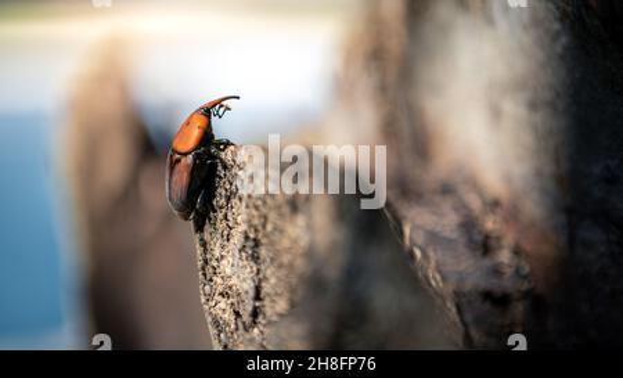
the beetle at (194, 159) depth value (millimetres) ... 223
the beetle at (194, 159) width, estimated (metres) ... 0.012
